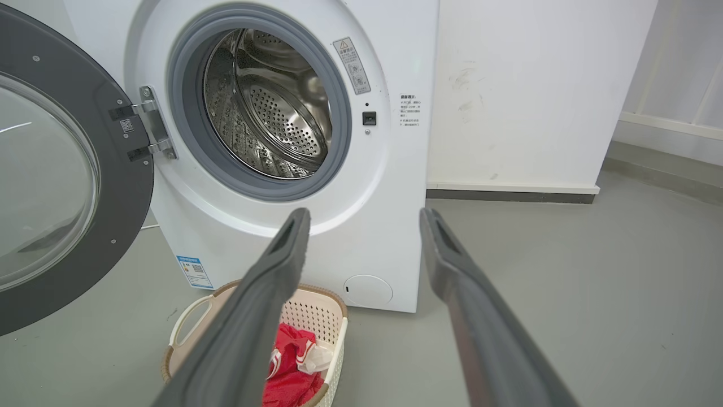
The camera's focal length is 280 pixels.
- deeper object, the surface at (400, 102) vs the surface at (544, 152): the surface at (544, 152)
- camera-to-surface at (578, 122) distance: 37.0 in
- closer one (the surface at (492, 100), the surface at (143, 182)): the surface at (143, 182)
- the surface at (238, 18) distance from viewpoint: 16.3 in
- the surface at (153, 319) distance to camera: 28.5 in
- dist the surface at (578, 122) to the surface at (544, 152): 5.5 in
